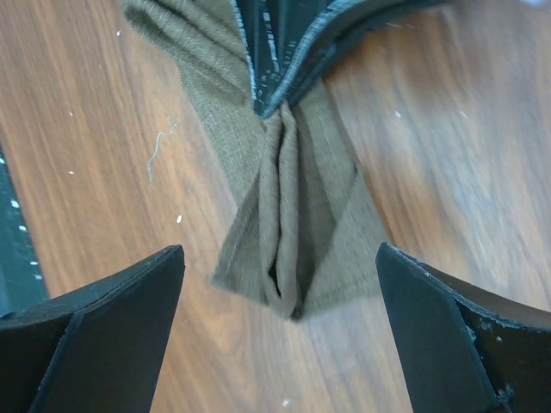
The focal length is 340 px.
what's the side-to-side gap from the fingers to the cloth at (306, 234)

1.8 centimetres to the right

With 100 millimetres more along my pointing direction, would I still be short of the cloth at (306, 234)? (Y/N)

N

